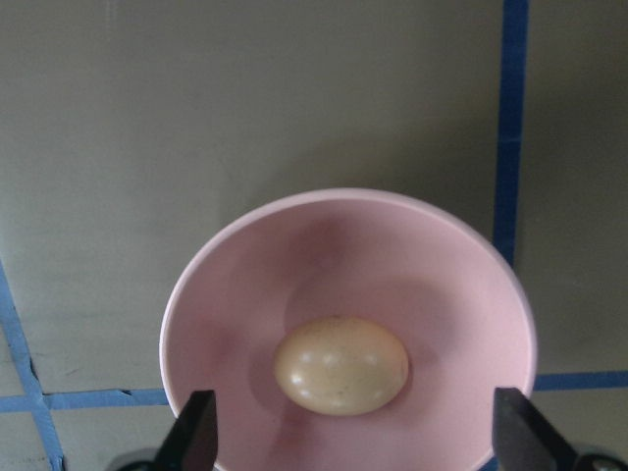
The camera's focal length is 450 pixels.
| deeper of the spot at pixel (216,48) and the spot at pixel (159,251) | the spot at pixel (159,251) |
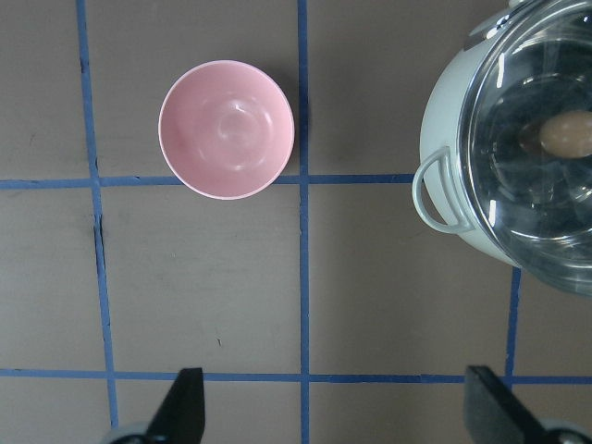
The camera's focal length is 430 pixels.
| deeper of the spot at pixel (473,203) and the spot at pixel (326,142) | the spot at pixel (326,142) |
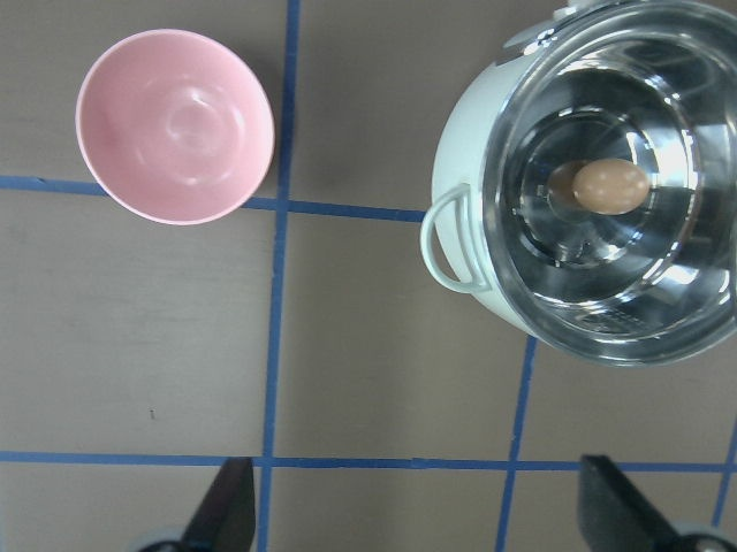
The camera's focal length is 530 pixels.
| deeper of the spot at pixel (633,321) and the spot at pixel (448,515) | the spot at pixel (448,515) |
